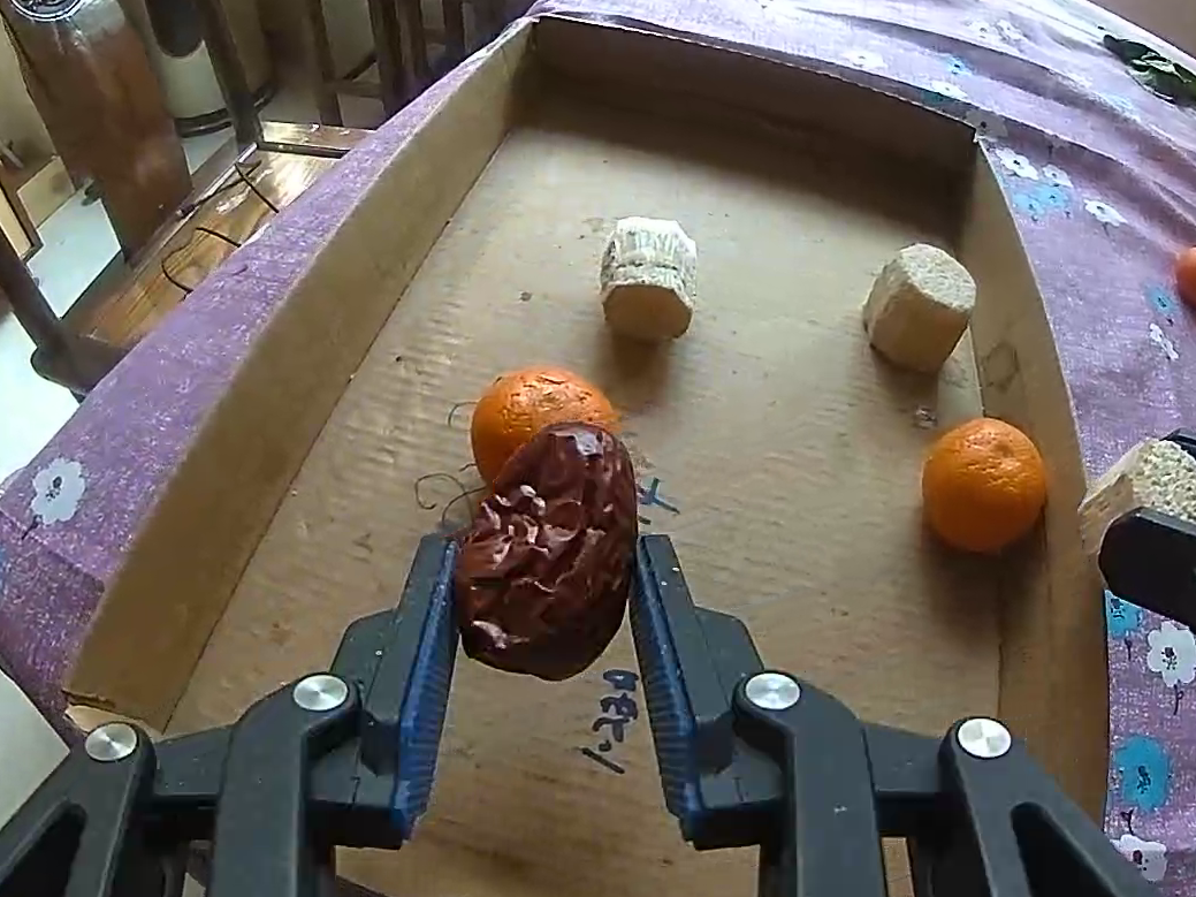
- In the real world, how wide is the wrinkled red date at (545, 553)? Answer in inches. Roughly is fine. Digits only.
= 1
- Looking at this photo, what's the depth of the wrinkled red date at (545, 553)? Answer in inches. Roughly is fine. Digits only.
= 4
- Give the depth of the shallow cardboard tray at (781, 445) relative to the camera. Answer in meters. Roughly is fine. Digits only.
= 0.19
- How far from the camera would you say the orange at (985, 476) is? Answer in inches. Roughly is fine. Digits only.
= 6
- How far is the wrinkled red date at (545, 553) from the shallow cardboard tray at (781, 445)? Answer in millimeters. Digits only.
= 104
